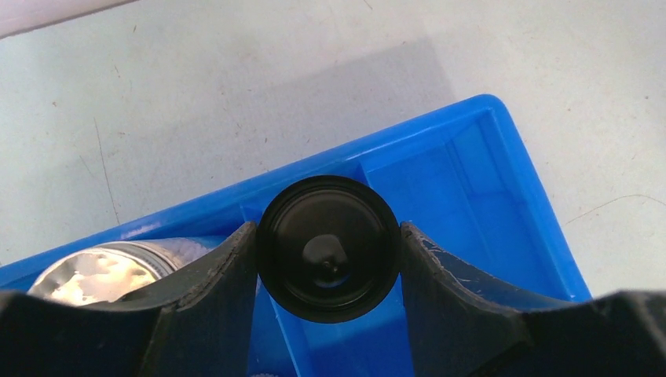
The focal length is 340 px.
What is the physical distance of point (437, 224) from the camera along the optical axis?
0.28 m

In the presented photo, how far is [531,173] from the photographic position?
0.20 metres

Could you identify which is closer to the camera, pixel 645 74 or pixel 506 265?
pixel 506 265

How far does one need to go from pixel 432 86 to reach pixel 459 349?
0.26 meters

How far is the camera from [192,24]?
29.5 cm

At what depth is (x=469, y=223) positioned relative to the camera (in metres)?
0.27

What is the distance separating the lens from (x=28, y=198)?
27.5 cm

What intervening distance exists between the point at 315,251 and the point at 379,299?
34 millimetres

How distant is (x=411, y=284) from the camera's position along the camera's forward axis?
118 millimetres

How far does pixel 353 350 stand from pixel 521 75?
0.27 meters

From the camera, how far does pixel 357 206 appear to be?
0.14 meters

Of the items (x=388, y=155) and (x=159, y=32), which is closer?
(x=388, y=155)

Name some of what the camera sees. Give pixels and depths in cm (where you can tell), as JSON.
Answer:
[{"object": "silver-lidded jar", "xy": [90, 275], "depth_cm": 11.8}, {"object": "blue tray", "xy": [479, 188], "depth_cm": 25.0}, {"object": "black-lidded jar", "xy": [328, 236], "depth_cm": 13.4}, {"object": "divider", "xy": [365, 168]}]

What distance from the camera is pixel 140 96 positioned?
0.29 meters

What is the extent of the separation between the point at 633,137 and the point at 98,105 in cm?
46.0

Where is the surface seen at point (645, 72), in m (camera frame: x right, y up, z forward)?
(0.275, 0.104, 0.296)

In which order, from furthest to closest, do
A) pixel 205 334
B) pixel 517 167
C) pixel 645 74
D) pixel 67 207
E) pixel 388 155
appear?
1. pixel 645 74
2. pixel 67 207
3. pixel 388 155
4. pixel 517 167
5. pixel 205 334

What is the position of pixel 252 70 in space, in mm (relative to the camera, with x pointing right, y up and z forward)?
(-71, 103, 291)
